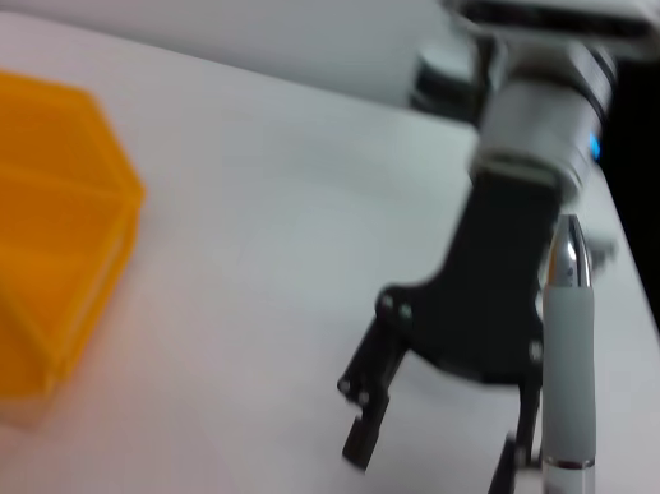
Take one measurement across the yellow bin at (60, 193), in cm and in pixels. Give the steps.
Real span ≈ 15.9 cm
Edge pixels: (60, 86), (60, 378)
Span in the image = 378 - 86 = 292 px
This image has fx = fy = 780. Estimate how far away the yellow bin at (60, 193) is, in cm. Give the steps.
Depth = focal length × real span / span in the image = 780 × 15.9 / 292 = 42.5 cm
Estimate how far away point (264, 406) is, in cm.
45.1
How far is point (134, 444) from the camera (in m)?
0.406
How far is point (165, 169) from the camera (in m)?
0.599
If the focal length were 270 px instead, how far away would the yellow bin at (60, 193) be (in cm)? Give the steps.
Depth = focal length × real span / span in the image = 270 × 15.9 / 292 = 14.7 cm
